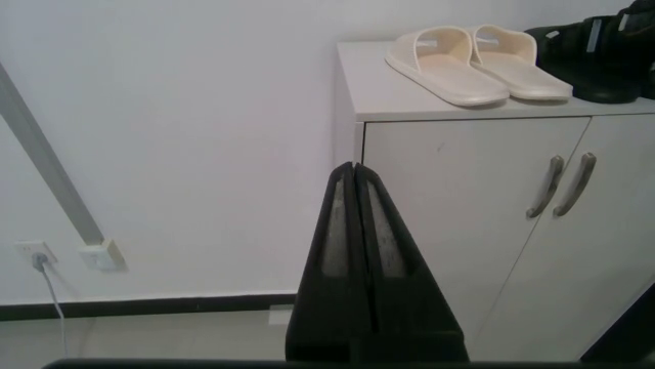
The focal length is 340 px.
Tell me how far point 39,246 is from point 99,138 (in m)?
0.321

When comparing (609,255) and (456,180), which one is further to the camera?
(609,255)

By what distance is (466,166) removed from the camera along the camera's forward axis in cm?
32.9

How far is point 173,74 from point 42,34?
173 millimetres

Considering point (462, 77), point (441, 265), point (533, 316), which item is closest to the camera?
point (462, 77)

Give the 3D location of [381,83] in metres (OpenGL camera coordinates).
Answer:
(0.059, 0.107, -0.338)

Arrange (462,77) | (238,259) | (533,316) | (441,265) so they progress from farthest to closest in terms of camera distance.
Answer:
(238,259), (533,316), (441,265), (462,77)

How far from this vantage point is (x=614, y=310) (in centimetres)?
52.2

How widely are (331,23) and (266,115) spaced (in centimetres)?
17.2

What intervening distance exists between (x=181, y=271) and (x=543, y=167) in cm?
71.7

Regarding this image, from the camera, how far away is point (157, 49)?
18.71 inches

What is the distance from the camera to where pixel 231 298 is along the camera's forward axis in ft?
2.651

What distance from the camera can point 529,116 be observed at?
0.303 metres

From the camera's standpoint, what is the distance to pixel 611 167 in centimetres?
34.8

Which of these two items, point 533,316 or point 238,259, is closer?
point 533,316

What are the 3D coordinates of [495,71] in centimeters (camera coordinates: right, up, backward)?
(17.4, 11.8, -33.0)

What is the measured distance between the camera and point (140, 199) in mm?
625

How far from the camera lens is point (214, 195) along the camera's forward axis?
0.631 m

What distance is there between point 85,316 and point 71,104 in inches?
22.59

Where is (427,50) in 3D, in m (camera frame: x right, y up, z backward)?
(0.114, 0.152, -0.362)

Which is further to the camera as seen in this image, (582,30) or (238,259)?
(238,259)

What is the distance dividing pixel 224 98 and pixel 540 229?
0.479m

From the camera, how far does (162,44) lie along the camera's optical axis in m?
0.472
